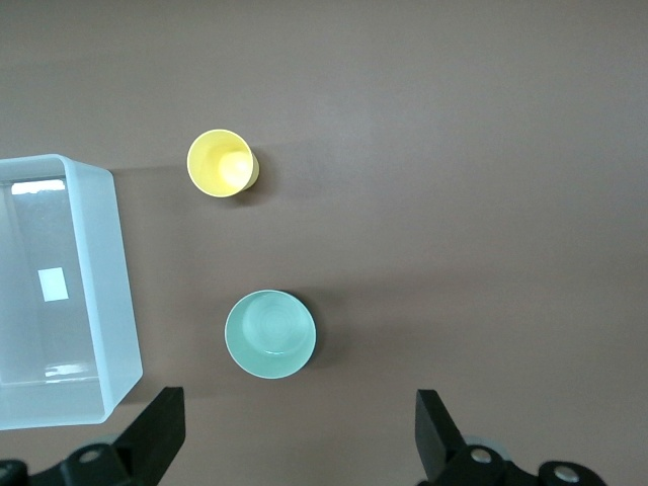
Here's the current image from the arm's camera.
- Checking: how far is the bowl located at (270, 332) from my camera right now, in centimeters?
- Around 55.7 cm.
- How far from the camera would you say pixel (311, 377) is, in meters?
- It's about 0.570 m away.
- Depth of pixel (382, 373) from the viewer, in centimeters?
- Depth: 56.5 cm.
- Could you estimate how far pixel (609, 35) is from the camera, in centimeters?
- It's roughly 48.7 cm from the lens.
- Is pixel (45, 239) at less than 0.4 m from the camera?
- No.
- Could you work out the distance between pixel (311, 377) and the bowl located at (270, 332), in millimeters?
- The distance is about 90 mm.
